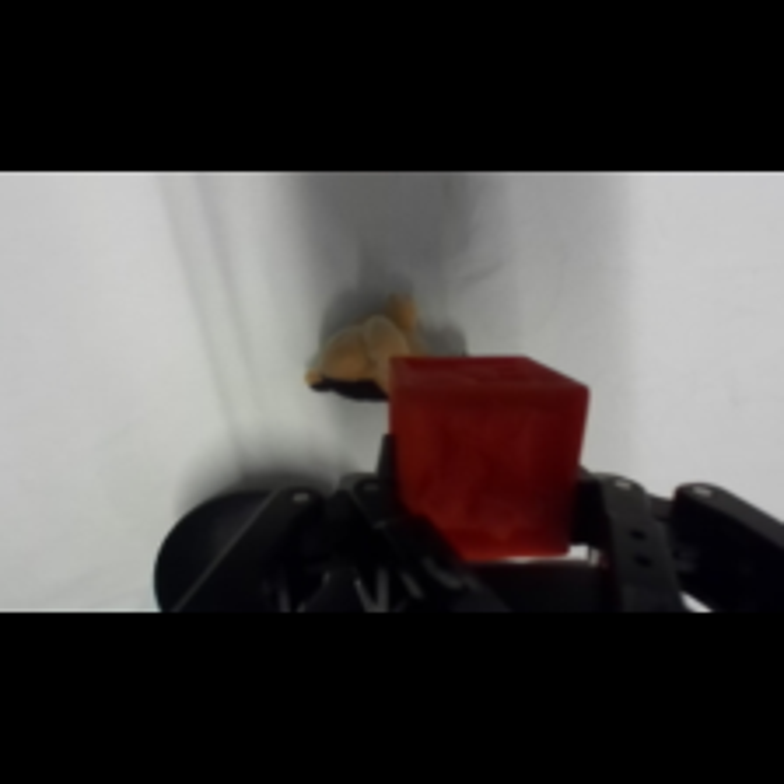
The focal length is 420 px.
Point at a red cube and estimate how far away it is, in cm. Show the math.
Pixel: (484, 449)
Endpoints: (397, 460), (579, 460)
Span in the image = 579 - 397 = 182 px
Physical span ≈ 5.2 cm
Distance from the camera = focal length * physical span / span in the image = 420 * 5.2 / 182 = 12.0 cm
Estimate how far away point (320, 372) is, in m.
0.31
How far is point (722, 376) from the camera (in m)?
0.35
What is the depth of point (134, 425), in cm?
34.3
